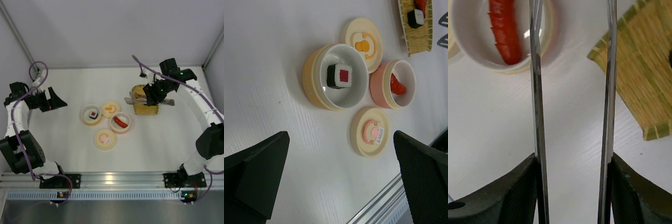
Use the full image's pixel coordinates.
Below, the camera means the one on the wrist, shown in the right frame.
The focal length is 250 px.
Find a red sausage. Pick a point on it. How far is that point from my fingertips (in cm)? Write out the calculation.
Where the fingertips would meet: at (573, 156), depth ~ 14.9 cm
Red sausage: at (504, 18), depth ~ 27.4 cm
Forward = object depth - fingertip depth = 27.4 - 14.9 = 12.5 cm
Right of the fingertips ~ -8.0 cm
Down from the fingertips ~ -13.5 cm
Straight-line distance = sqrt(forward**2 + right**2 + down**2) = sqrt(12.5**2 + (-8.0)**2 + (-13.5)**2) = 20.1 cm
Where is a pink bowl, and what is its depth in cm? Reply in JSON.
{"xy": [465, 29], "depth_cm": 28.3}
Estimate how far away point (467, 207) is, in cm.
7.0
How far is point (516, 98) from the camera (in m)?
0.342
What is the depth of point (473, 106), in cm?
35.3
